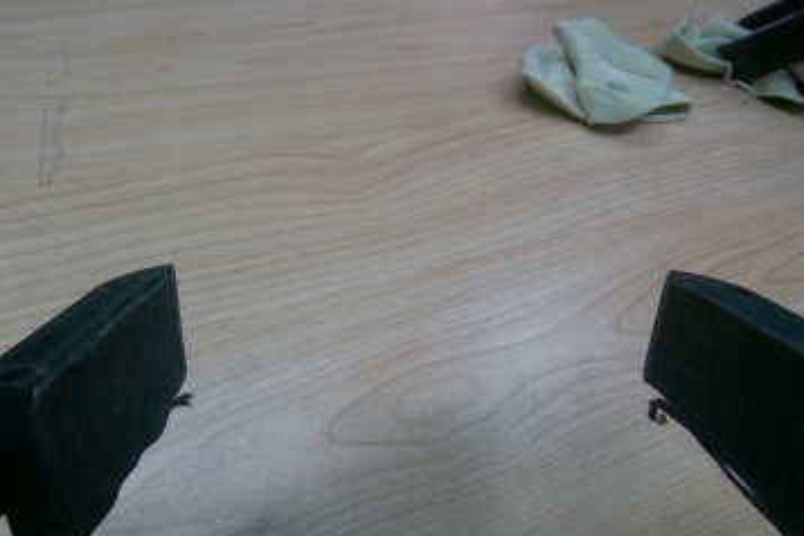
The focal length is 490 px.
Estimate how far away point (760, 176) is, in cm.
22.3
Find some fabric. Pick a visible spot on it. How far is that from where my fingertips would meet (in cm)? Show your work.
Where the fingertips would meet: pixel (411, 303), depth ≈ 11.4 cm
Fabric: pixel (593, 73), depth ≈ 25.5 cm
Forward = object depth − fingertip depth = 25.5 − 11.4 = 14.1 cm
Right of the fingertips ≈ 10.8 cm
Down from the fingertips ≈ -11.1 cm
Distance = √(forward² + right² + down²) = √(14.1² + 10.8² + (-11.1)²) = 20.9 cm
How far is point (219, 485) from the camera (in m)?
0.118
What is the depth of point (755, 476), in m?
0.070
